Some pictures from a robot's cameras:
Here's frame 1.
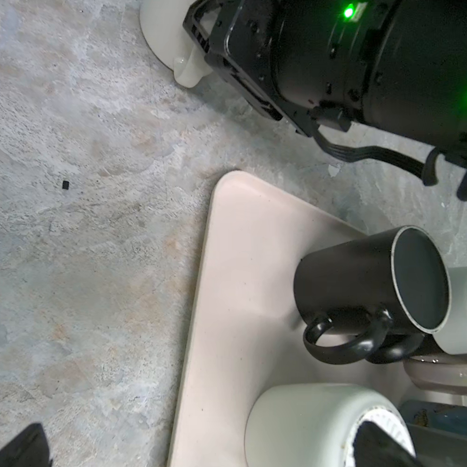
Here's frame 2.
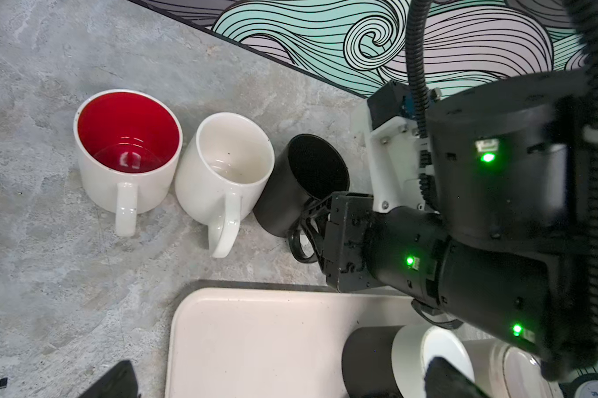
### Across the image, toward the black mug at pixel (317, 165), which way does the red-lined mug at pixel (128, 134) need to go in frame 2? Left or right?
Right.

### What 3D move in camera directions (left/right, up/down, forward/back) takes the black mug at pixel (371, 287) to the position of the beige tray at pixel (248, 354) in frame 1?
3.5 inches left / 2.2 inches down / 1.2 inches forward.

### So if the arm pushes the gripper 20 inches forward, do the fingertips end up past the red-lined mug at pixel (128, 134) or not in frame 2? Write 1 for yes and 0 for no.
1

